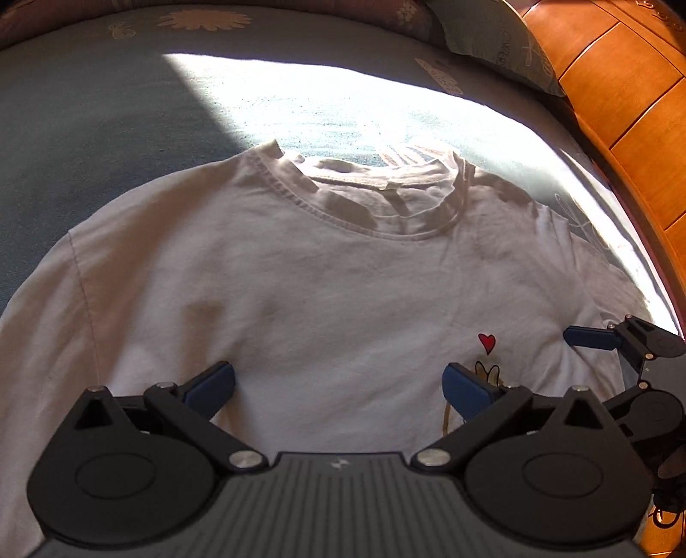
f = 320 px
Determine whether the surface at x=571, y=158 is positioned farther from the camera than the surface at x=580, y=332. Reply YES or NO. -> YES.
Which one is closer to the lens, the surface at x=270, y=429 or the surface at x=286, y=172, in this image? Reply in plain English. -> The surface at x=270, y=429 is in front.
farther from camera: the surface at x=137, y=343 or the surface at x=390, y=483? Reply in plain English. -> The surface at x=137, y=343, I'd say.
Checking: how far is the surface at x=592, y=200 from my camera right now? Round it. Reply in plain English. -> It's about 45 centimeters away.
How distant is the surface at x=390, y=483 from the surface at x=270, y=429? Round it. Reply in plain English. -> My estimate is 10 centimeters.
